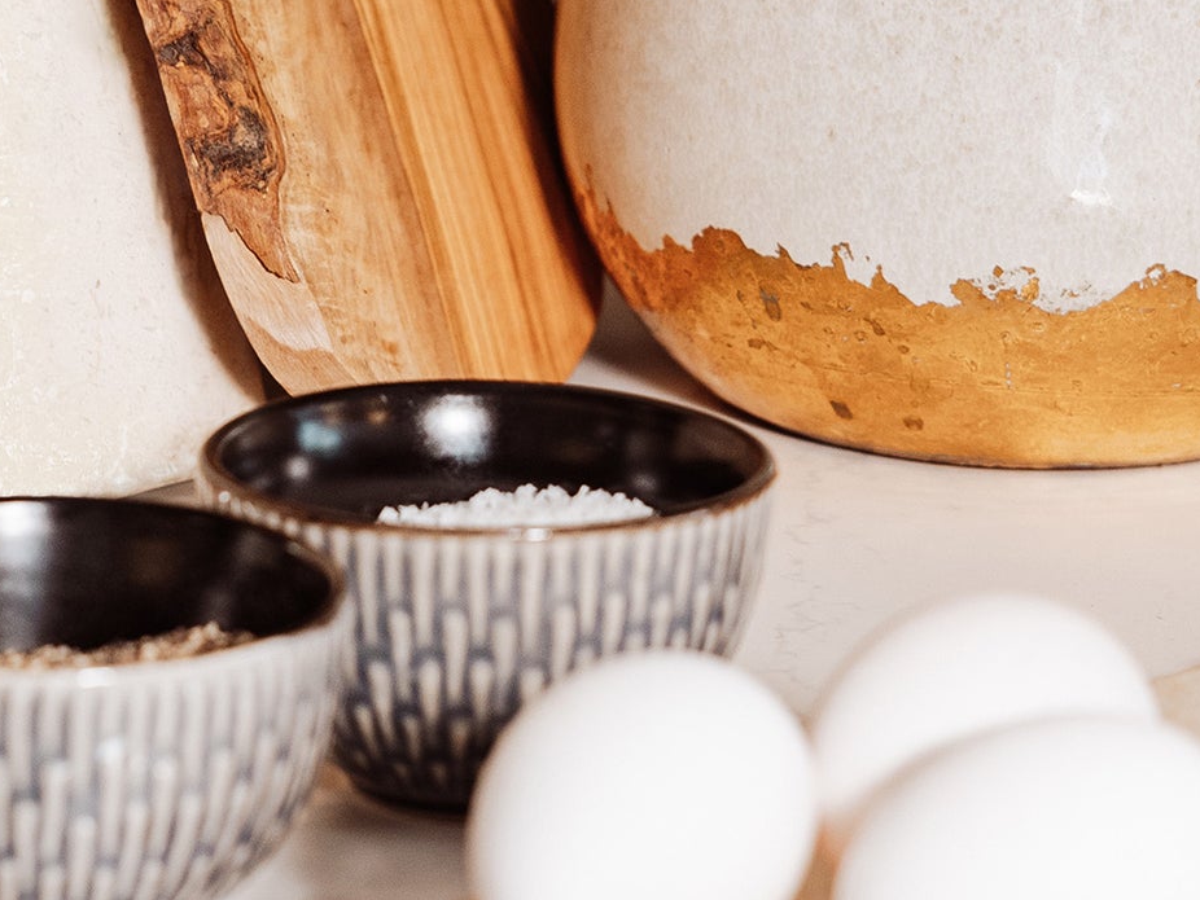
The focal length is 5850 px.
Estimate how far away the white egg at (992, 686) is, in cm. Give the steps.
Edges: (816, 782), (1137, 662)
Real span ≈ 5.2 cm
Span in pixels = √((1137 - 816)² + (782 - 662)²) = 343 px
Distance = focal length · real span / span in pixels = 5850 · 5.2 / 343 = 88.7 cm
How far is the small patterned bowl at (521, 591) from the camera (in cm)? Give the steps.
Edges: (202, 486), (772, 486)
Real span ≈ 8.9 cm
Span in pixels = 772 - 202 = 570 px
Distance = focal length · real span / span in pixels = 5850 · 8.9 / 570 = 91.3 cm
